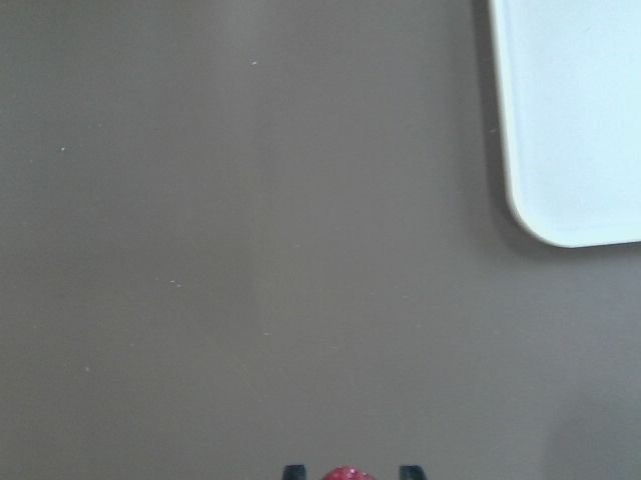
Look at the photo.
(1) Depth estimate for pixel (x=109, y=462), please.
(1) 170mm
(2) 254mm
(3) 114mm
Solution: 2
(2) How far back from the lens is pixel (x=20, y=406)?
(1) 123mm
(2) 177mm
(3) 368mm
(4) 255mm
Solution: 4
(3) the camera and pixel (x=62, y=333) less than 610mm apart?
(1) No
(2) Yes
Solution: 2
(4) Has pixel (x=15, y=178) got more than 200mm of space between it and the camera?
(1) No
(2) Yes
Solution: 2
(5) distance from camera to pixel (x=440, y=34)?
(1) 281mm
(2) 142mm
Solution: 1
(6) Where along the depth axis is pixel (x=618, y=284), counting from the camera?
(1) 1151mm
(2) 271mm
(3) 439mm
(4) 710mm
Solution: 2
